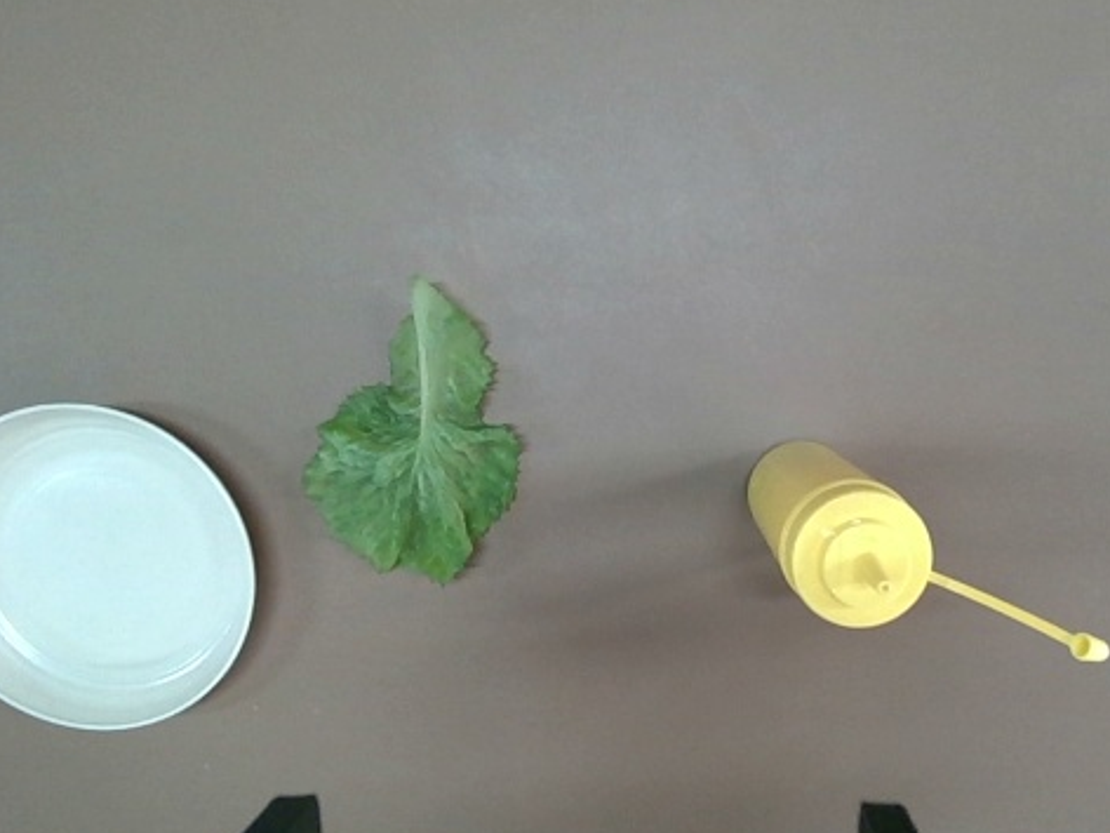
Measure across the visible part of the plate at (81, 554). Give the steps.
Real size ≈ 19.9 cm
Edge pixels: (83, 405), (83, 728)
Size in the image = 728 - 405 = 323 px
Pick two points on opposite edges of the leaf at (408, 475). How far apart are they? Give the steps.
Real size ≈ 13.9 cm
Edge pixels: (359, 551), (486, 356)
Size in the image = √((486 - 359)² + (551 - 356)²) = 233 px
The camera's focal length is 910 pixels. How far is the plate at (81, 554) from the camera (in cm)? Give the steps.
Depth = focal length × real size / size in the image = 910 × 19.9 / 323 = 56.1 cm
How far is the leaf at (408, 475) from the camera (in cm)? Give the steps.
Depth = focal length × real size / size in the image = 910 × 13.9 / 233 = 54.3 cm
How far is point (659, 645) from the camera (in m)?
0.569
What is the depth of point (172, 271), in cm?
52.5
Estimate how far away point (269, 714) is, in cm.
57.6
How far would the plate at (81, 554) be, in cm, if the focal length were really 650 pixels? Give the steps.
Depth = focal length × real size / size in the image = 650 × 19.9 / 323 = 40.0 cm
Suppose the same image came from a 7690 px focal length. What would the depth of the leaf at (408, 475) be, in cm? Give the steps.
Depth = focal length × real size / size in the image = 7690 × 13.9 / 233 = 458.8 cm
